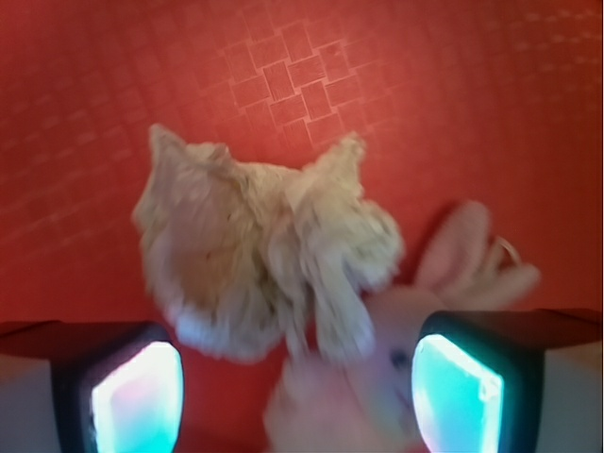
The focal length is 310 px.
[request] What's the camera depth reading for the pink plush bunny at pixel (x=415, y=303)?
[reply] 0.083m.
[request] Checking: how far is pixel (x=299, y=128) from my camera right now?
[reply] 0.090m.
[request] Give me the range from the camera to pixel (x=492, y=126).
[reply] 0.091m.
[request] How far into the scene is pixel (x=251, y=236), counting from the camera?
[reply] 0.075m.
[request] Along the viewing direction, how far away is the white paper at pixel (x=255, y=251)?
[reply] 0.073m.
